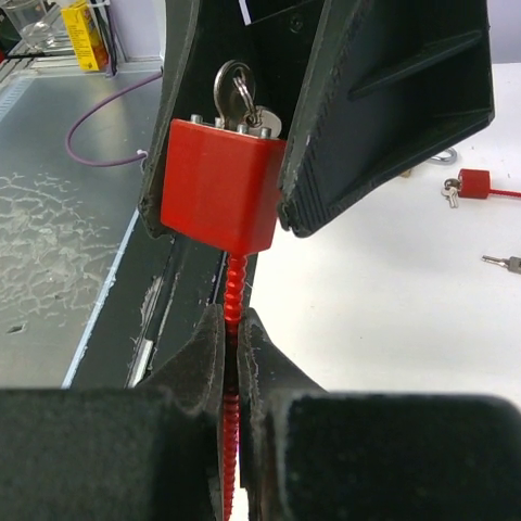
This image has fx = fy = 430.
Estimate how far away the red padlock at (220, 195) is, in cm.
10.8
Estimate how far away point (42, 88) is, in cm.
79.2
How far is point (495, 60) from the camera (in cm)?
70.1
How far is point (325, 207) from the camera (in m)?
0.092
